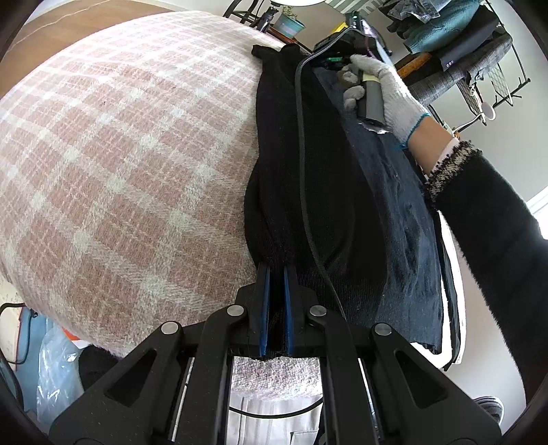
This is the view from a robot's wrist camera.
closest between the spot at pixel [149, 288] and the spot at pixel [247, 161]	spot at pixel [149, 288]
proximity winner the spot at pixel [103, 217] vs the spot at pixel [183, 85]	spot at pixel [103, 217]
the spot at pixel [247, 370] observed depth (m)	0.10
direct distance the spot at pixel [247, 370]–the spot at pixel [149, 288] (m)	0.07
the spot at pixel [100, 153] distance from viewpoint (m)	0.10
